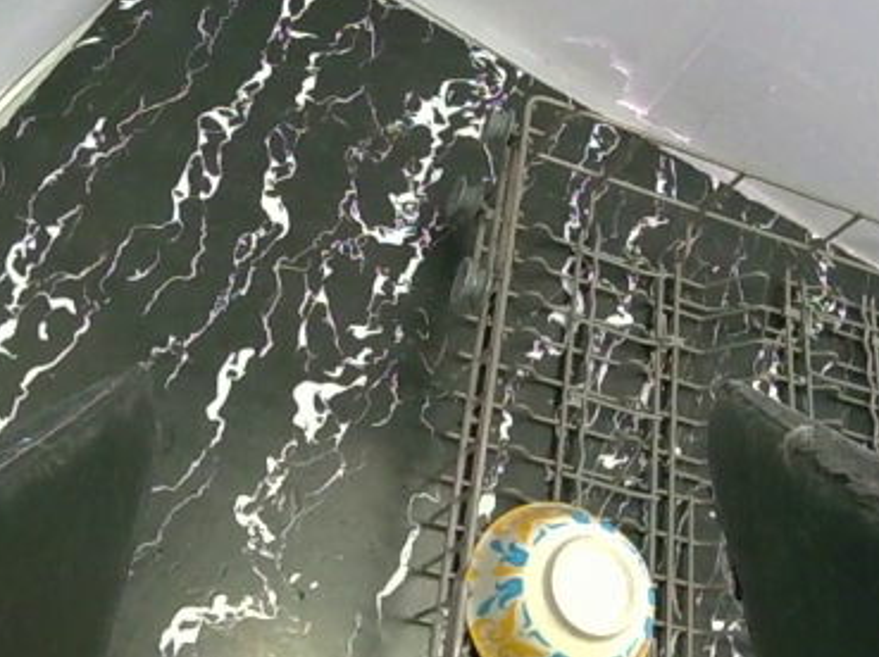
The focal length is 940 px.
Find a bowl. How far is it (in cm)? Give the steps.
Position in the image: (560, 586)
Edges: (468, 605), (653, 605)
Size in the image = 653 - 468 = 185 px
Real size: about 10.6 cm
Distance = focal length * real size / size in the image = 940 * 10.6 / 185 = 53.9 cm
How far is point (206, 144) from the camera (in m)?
0.641
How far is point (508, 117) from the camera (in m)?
0.718
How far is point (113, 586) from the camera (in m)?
0.132
